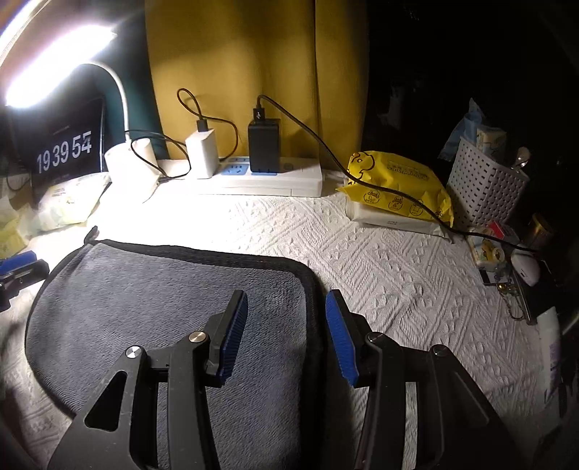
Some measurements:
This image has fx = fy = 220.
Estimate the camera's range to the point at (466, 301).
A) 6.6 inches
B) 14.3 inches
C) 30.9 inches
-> A
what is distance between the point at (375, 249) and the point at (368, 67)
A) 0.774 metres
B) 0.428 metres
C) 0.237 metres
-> C
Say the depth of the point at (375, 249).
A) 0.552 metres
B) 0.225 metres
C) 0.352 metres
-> B
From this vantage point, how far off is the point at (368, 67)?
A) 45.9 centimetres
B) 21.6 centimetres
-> B
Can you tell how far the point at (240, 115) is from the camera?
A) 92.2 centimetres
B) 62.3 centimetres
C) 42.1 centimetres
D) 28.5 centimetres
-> D
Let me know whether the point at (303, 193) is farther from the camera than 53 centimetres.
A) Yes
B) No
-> B
